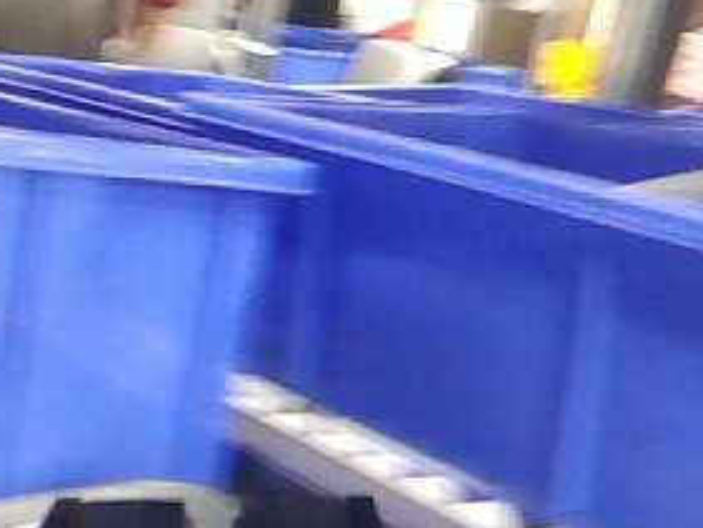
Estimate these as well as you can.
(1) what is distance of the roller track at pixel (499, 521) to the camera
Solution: Approx. 64.7 centimeters
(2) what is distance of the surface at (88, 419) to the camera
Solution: Approx. 57.5 centimeters
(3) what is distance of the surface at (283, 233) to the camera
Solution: Approx. 77.7 centimeters
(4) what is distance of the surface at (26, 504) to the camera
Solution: Approx. 56.7 centimeters
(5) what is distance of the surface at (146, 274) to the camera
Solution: Approx. 57.5 centimeters
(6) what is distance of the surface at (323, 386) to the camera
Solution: Approx. 75.5 centimeters
